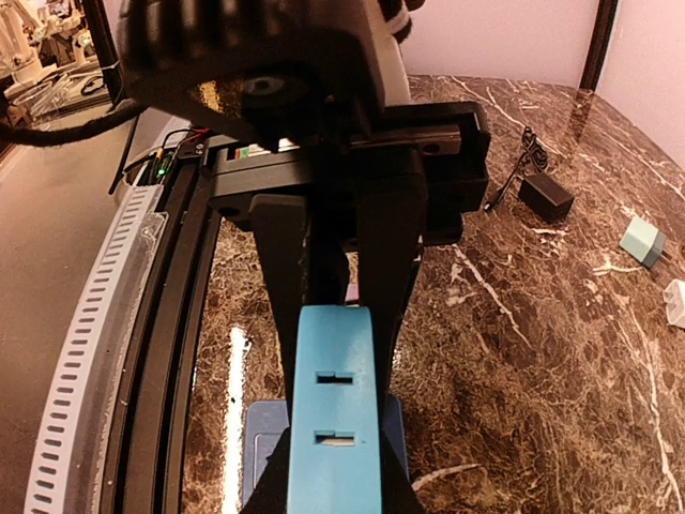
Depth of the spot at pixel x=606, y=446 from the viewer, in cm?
17.9 cm
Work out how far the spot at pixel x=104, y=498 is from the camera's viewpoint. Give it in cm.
16.9 cm
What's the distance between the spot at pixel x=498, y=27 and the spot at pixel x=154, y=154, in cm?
65.6 cm
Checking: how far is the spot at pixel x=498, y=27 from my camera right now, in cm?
57.1 cm
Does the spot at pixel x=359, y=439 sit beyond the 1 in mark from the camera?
yes
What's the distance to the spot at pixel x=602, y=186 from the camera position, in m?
0.366 m
